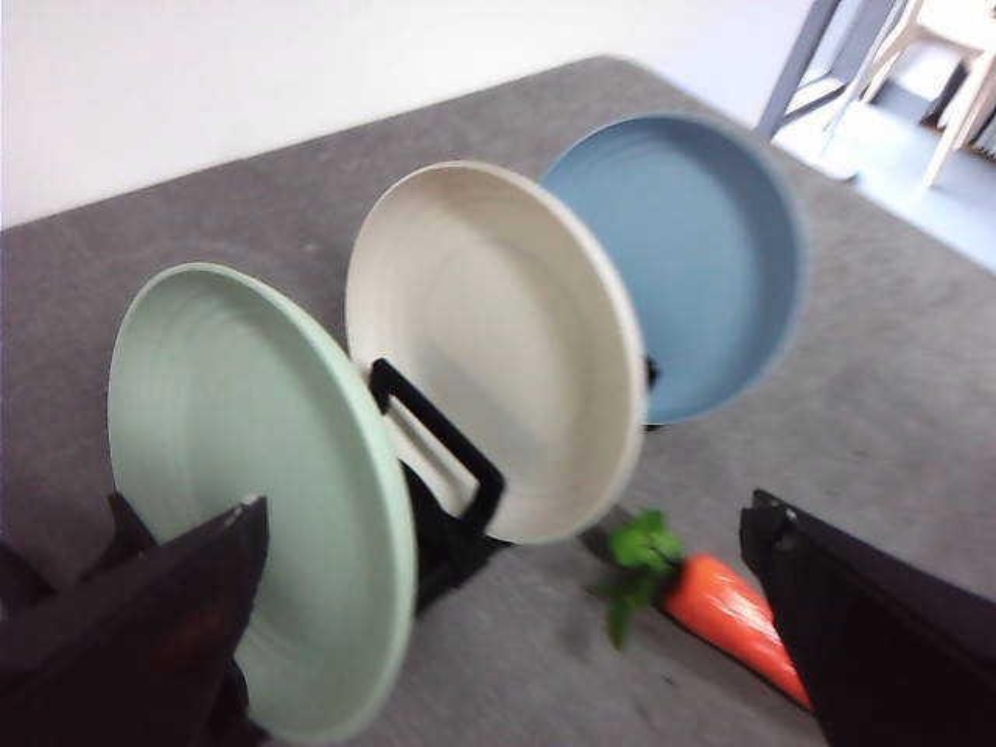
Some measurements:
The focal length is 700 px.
| fingertips → the rack at (487,495) | 0.25 m. |
| forward end effector travel left to the green plate at (251,467) | 0.17 m. |
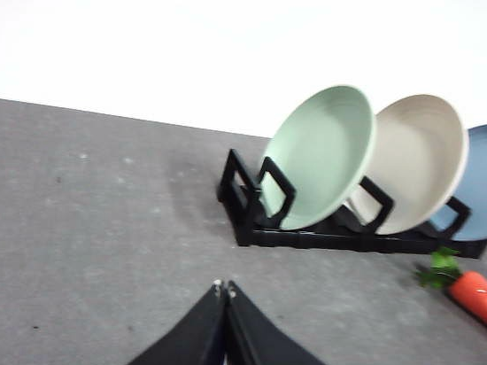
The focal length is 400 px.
| fingertips → the carrot at (480,298) | 0.45 m. |
| forward end effector travel left to the green plate at (320,155) | 0.41 m. |
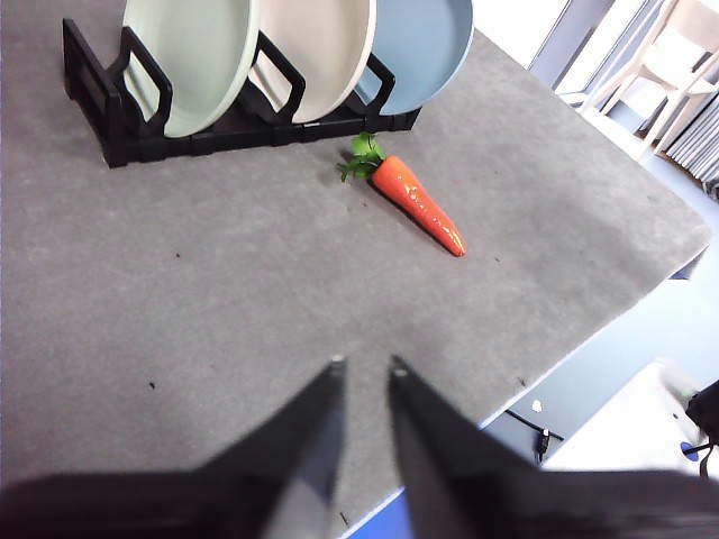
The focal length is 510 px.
| fingertips → the rack at (101,101) | 0.43 m. |
| forward end effector travel left to the carrot at (419,201) | 0.44 m. |
